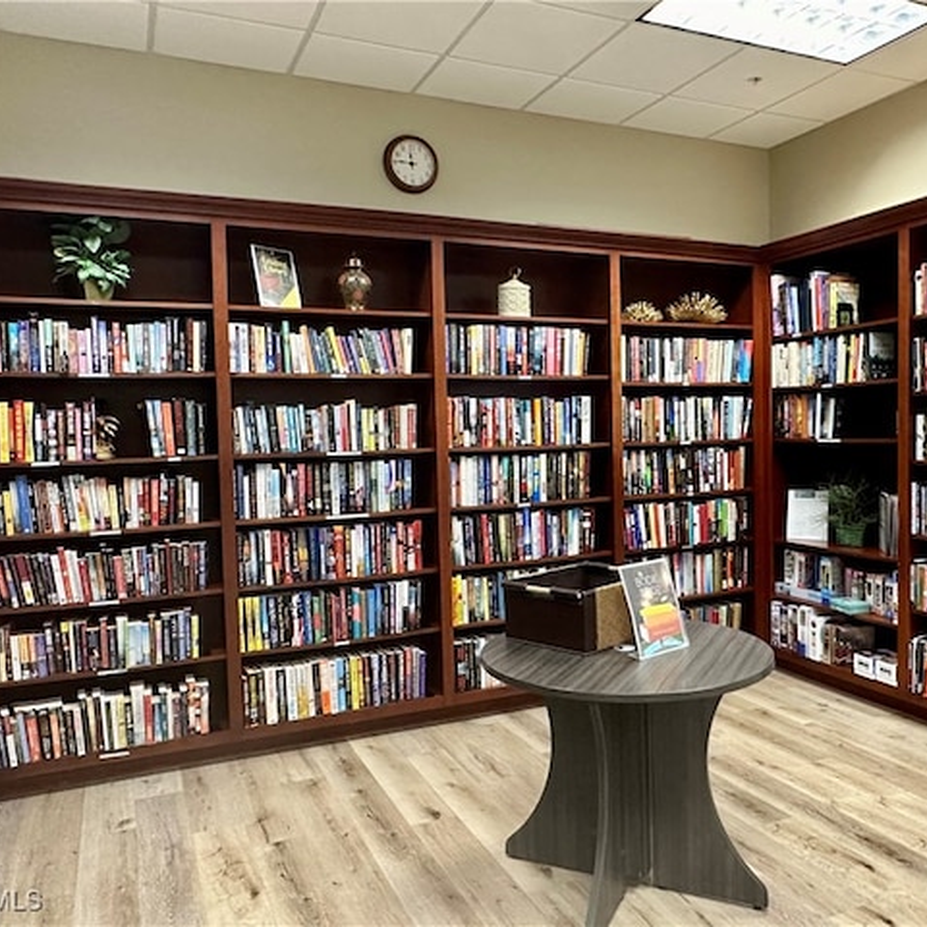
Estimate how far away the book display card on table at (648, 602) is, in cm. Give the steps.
Endpoints: (643, 560), (664, 653)
True size ≈ 26.9 cm
Size in pixels = √((664 − 643)² + (653 − 560)²) = 95 px
Focal length ≈ 850 px
Depth = focal length × true size ÷ size in pixels = 850 × 26.9 ÷ 95 = 240.7 cm
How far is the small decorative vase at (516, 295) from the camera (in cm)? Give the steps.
Endpoints: (514, 268), (514, 318)
True size ≈ 24.1 cm
Size in pixels = 318 − 268 = 50 px
Depth = focal length × true size ÷ size in pixels = 850 × 24.1 ÷ 50 = 409.7 cm
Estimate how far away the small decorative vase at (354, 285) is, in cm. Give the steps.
Endpoints: (347, 259), (363, 309)
True size ≈ 23.4 cm
Size in pixels = √((363 − 347)² + (309 − 259)²) = 52 px
Depth = focal length × true size ÷ size in pixels = 850 × 23.4 ÷ 52 = 382.5 cm
